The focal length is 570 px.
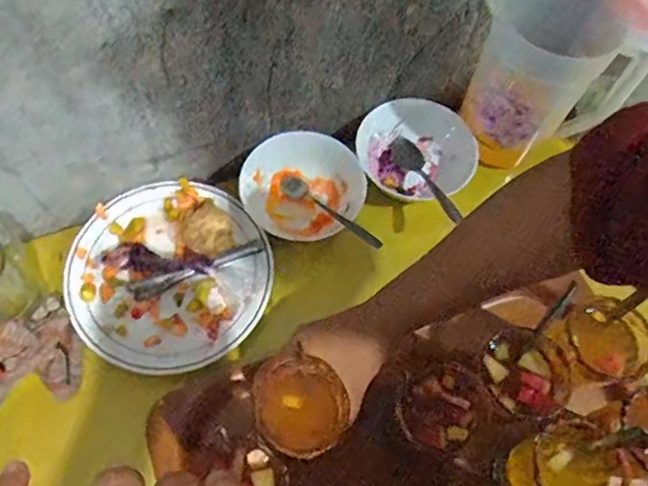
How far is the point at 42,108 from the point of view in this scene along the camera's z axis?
496 millimetres

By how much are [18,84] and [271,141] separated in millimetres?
287

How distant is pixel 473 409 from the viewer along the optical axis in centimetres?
49.7

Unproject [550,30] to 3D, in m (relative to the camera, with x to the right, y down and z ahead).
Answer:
(0.235, -0.221, 0.600)

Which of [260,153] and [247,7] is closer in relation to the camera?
[247,7]

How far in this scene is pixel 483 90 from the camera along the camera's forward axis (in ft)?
2.134

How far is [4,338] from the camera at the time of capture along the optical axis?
1.793 ft

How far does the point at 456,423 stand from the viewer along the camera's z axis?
49.5 centimetres

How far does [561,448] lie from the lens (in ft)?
1.632

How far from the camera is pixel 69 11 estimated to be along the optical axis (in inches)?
16.66

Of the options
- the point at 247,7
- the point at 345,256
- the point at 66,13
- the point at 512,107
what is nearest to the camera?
the point at 66,13

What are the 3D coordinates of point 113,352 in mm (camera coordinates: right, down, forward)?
(-220, 114, 582)

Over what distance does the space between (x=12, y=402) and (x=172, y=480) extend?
427 millimetres

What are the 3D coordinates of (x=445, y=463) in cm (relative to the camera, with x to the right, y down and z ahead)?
(10.5, 19.1, 49.5)

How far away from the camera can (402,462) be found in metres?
0.493

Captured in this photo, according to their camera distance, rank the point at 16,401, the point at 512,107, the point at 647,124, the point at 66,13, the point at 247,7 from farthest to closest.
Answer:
1. the point at 512,107
2. the point at 16,401
3. the point at 247,7
4. the point at 66,13
5. the point at 647,124

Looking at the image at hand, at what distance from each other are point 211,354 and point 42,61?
321mm

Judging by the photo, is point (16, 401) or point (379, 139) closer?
point (16, 401)

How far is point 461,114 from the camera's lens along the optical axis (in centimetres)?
71.5

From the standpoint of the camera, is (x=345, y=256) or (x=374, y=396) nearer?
(x=374, y=396)

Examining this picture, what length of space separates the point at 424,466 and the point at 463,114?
0.421 m

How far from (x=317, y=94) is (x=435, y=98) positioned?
0.170 meters

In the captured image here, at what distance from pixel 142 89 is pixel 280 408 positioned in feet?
1.058
